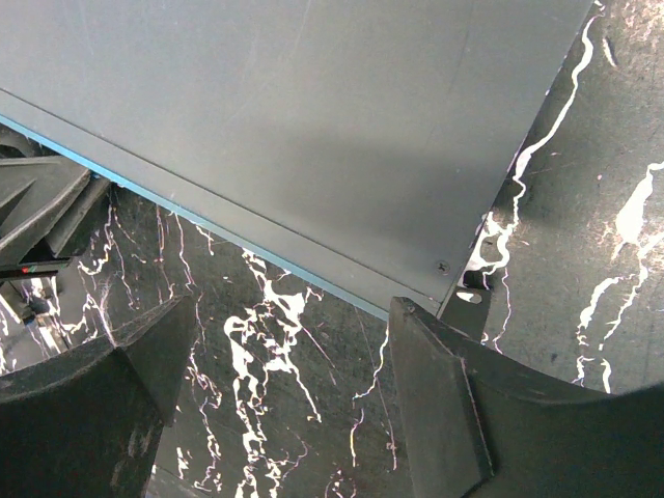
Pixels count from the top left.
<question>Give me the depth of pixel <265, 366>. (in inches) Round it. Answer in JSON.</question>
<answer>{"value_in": 12}</answer>
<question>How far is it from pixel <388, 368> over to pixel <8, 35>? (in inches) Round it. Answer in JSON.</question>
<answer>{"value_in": 10}</answer>
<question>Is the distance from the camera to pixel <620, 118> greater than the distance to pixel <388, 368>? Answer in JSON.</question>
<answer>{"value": false}</answer>
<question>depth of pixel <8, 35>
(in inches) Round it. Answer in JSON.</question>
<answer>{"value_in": 9}</answer>
